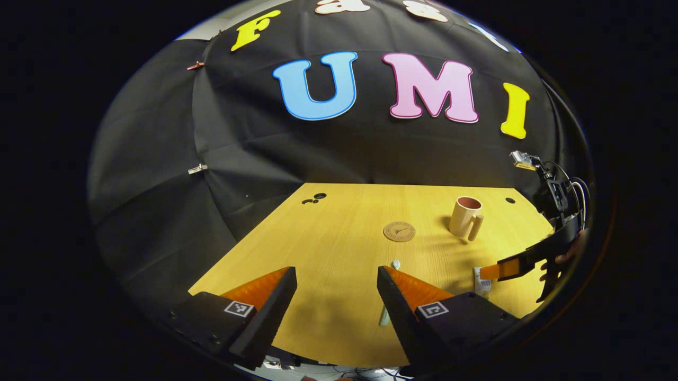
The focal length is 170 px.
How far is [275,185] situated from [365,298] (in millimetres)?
672

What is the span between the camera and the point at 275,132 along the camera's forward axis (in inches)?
25.48

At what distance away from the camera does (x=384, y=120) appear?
0.547 metres

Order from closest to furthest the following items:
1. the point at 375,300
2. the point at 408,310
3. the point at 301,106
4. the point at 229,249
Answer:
1. the point at 408,310
2. the point at 375,300
3. the point at 301,106
4. the point at 229,249

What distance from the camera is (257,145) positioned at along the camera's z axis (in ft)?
2.224

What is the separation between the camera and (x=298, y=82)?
0.495 metres

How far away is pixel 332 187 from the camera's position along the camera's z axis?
2.456 ft

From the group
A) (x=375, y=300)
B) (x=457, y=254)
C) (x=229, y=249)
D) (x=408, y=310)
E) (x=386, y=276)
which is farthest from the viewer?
(x=229, y=249)

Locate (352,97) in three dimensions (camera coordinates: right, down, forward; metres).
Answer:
(0.051, -0.385, 0.505)

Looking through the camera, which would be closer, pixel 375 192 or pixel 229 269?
pixel 229 269

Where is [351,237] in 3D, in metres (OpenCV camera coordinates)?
(0.035, 0.129, 0.434)

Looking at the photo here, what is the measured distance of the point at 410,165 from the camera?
25.11 inches

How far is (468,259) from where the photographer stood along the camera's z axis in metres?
0.283

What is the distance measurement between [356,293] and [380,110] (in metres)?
0.619

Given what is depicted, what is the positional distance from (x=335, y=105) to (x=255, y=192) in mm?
563

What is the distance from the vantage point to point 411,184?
27.19 inches

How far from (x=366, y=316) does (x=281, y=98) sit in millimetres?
793

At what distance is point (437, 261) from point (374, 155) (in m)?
0.490

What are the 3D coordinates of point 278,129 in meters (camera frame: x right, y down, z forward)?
(-0.253, -0.310, 0.640)

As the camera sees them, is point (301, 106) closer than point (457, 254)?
No

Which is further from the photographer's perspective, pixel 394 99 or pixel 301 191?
pixel 301 191

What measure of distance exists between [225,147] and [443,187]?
1010mm

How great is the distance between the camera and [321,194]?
2.275 feet
